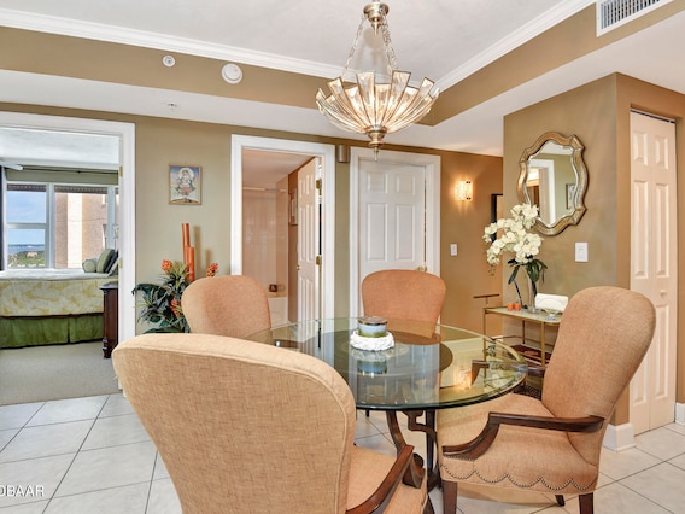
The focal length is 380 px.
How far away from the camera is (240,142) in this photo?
325cm

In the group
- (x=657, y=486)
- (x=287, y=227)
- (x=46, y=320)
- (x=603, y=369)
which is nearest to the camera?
(x=603, y=369)

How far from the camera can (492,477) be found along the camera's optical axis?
1348 mm

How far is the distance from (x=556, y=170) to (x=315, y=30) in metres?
1.84

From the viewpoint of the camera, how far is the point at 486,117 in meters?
3.04

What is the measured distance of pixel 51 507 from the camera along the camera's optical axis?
1694 mm

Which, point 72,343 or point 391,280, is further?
point 72,343

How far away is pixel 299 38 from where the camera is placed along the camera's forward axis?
243cm

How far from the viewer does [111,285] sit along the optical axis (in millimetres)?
3834

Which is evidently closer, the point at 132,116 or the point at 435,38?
the point at 435,38

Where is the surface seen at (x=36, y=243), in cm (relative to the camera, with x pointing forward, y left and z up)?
(624, 516, 24)

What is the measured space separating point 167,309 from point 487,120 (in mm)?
2928

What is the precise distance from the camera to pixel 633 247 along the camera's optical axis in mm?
2359

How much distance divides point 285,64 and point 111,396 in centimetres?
290

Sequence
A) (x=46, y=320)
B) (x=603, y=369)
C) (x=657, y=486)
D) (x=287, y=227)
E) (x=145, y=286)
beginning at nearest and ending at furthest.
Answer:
(x=603, y=369)
(x=657, y=486)
(x=145, y=286)
(x=46, y=320)
(x=287, y=227)

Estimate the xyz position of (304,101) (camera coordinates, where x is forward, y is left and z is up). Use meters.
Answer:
(2.80, 0.29, 1.15)

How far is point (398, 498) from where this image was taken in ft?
3.54

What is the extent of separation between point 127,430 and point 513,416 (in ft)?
7.74

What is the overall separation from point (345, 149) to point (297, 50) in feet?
3.67

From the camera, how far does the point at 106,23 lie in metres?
2.26

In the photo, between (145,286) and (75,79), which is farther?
(145,286)

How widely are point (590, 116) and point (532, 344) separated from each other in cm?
160

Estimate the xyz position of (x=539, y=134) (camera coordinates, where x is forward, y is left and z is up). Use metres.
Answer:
(2.75, -1.42, 0.88)
